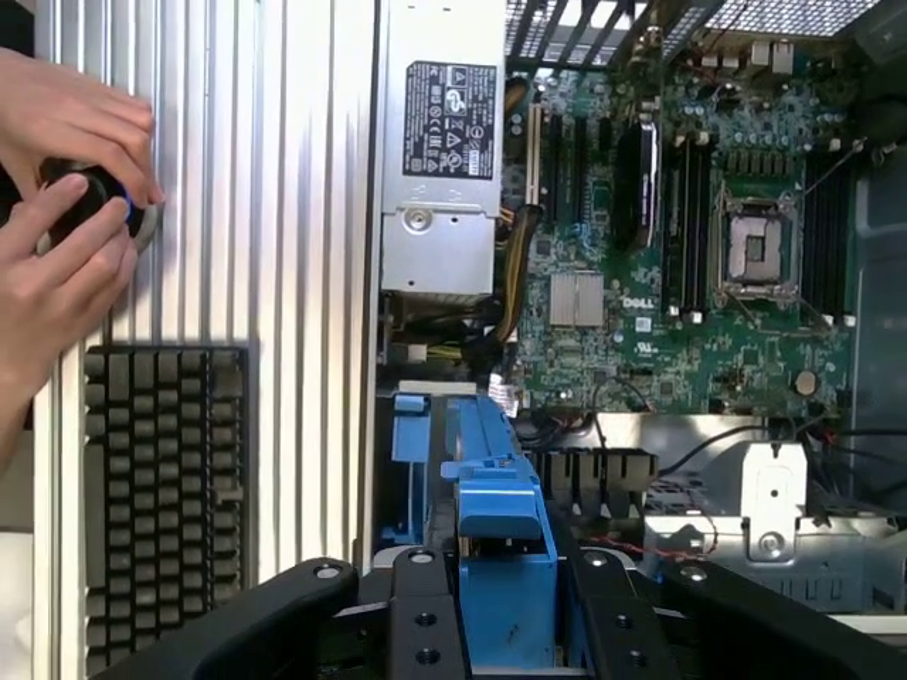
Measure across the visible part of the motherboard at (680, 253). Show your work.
True size ≈ 29.3 cm
Endpoints: (680, 68), (680, 412)
Size in pixels = 412 − 68 = 344 px
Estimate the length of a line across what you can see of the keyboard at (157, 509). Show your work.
True size ≈ 12.2 cm
Endpoints: (86, 510), (247, 509)
Size in pixels = √((247 − 86)² + (510 − 509)²) = 161 px
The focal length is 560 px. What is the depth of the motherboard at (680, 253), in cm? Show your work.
Distance = focal length × true size ÷ size in pixels = 560 × 29.3 ÷ 344 = 47.7 cm
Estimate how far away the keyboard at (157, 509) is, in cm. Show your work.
Distance = focal length × true size ÷ size in pixels = 560 × 12.2 ÷ 161 = 42.4 cm
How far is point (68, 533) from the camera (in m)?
0.470
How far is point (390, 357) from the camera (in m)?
0.340
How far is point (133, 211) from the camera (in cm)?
44.4
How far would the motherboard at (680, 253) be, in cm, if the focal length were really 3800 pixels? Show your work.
Distance = focal length × true size ÷ size in pixels = 3800 × 29.3 ÷ 344 = 323.7 cm
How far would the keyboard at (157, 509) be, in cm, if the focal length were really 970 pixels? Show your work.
Distance = focal length × true size ÷ size in pixels = 970 × 12.2 ÷ 161 = 73.5 cm
